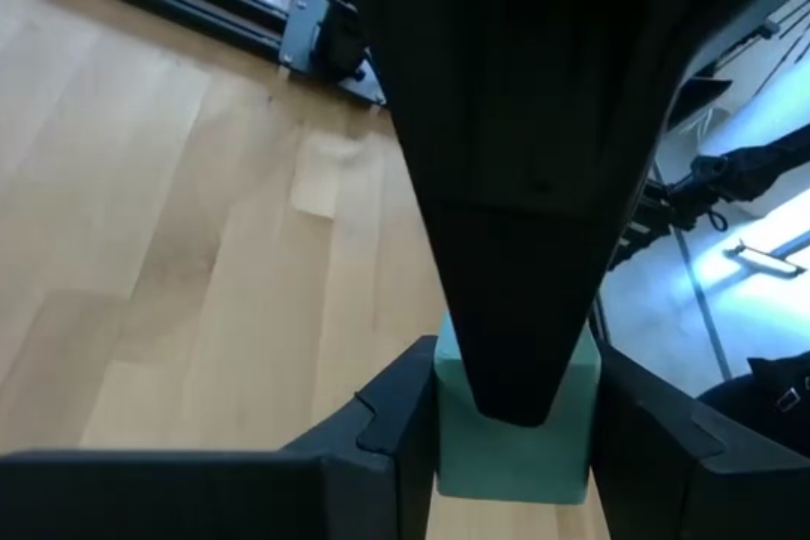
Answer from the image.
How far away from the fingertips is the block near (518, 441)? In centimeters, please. 2.2 cm
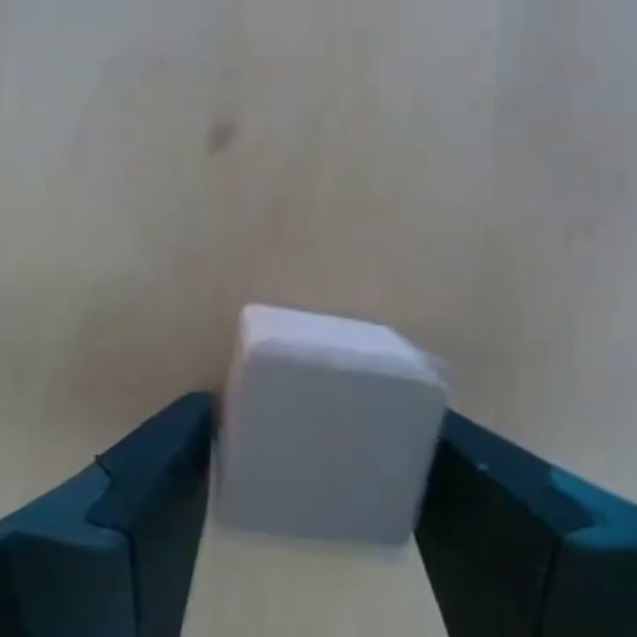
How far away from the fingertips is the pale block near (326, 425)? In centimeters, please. 2.4 cm
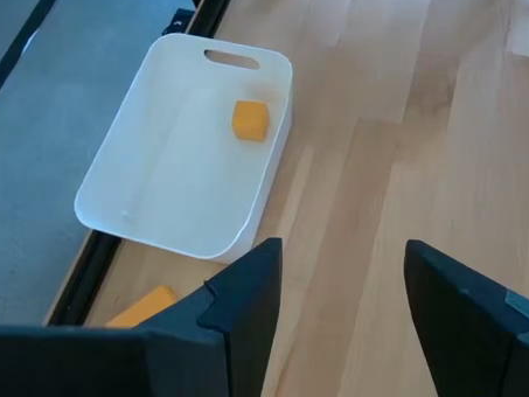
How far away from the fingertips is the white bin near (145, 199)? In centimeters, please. 33.7 cm
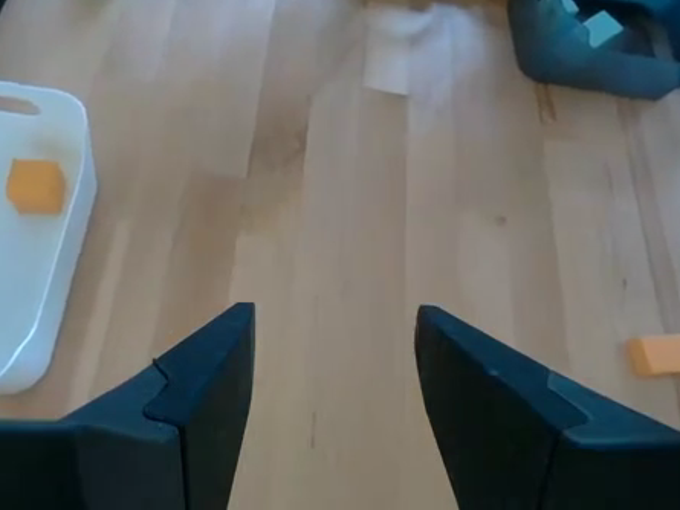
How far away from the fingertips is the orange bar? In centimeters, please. 43.3 cm
